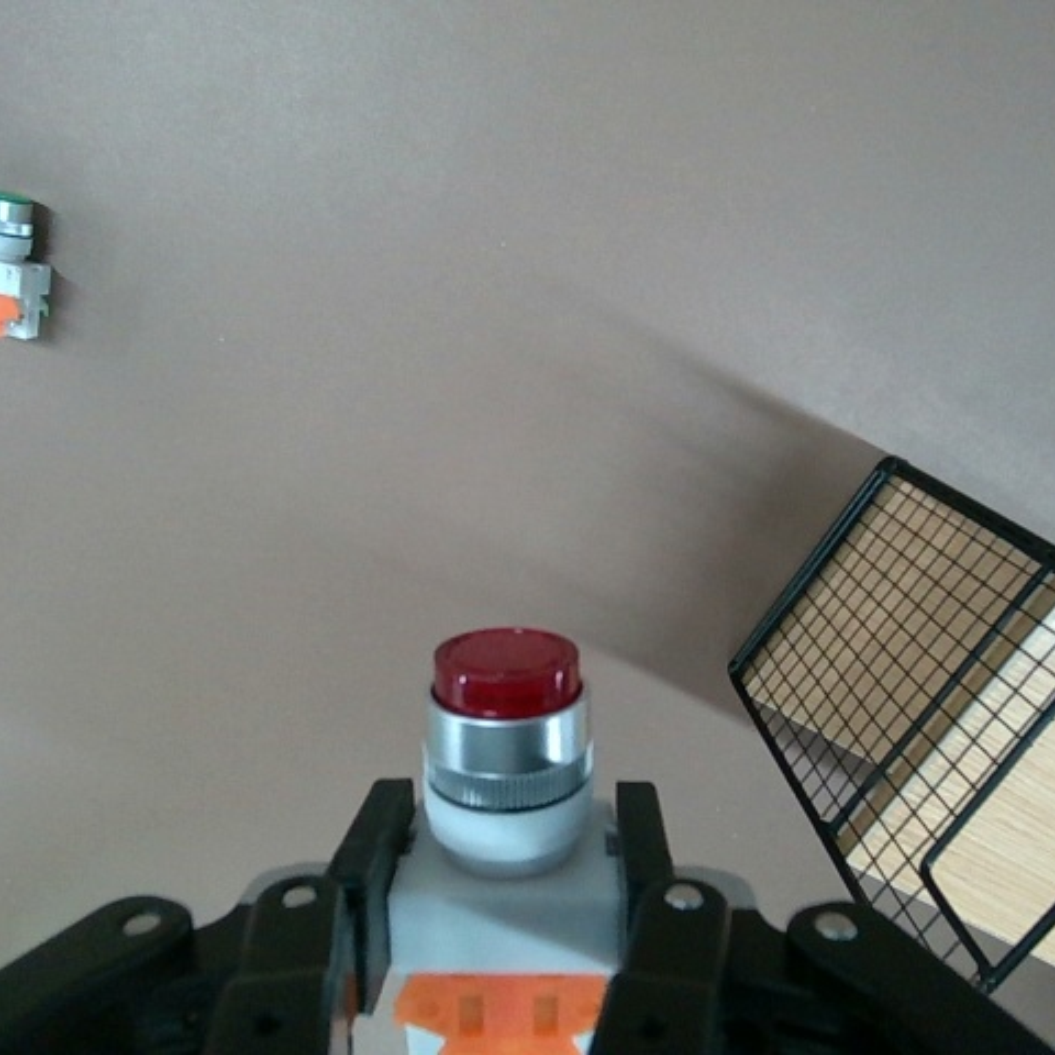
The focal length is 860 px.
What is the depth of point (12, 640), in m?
0.471
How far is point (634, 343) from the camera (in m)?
0.443
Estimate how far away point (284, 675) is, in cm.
49.1
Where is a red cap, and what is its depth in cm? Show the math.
Location: (506, 671)
Endpoints: (436, 673), (579, 673)
Apparent span = 579 − 436 = 143 px
Real span ≈ 2.2 cm
Depth = focal length × real span ÷ apparent span = 860 × 2.2 ÷ 143 = 13.2 cm
